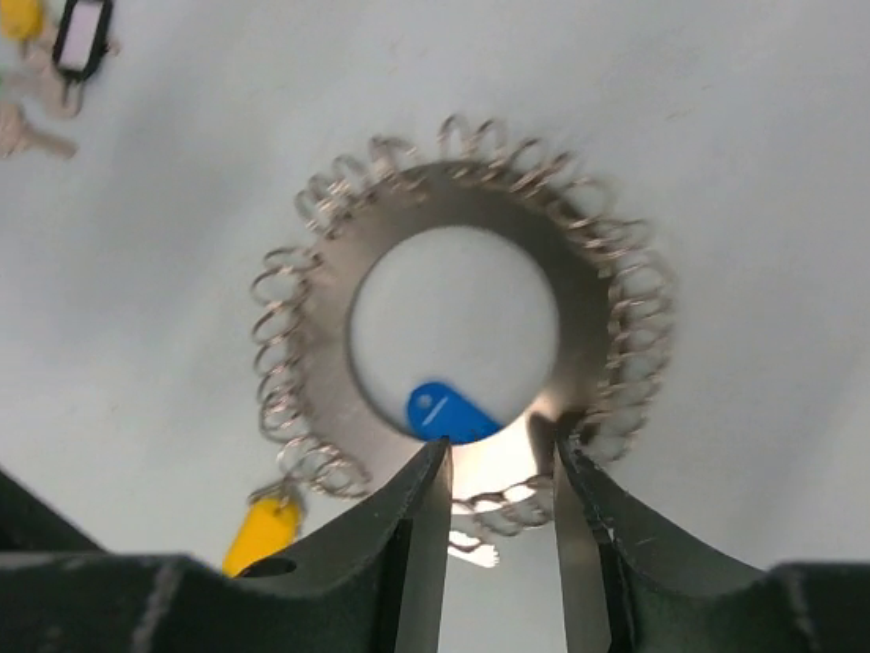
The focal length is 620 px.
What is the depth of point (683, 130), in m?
0.237
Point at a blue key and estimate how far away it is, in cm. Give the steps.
Location: (438, 410)
Endpoints: (411, 393), (472, 441)
Size in pixels = √((472 − 411)² + (441 − 393)²) = 78 px
Real size ≈ 3.2 cm
Depth = focal length × real size / size in pixels = 620 × 3.2 / 78 = 25.4 cm
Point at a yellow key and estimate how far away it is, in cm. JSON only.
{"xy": [270, 527], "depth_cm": 26.1}
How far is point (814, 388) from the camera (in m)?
0.228
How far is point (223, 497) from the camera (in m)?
0.270
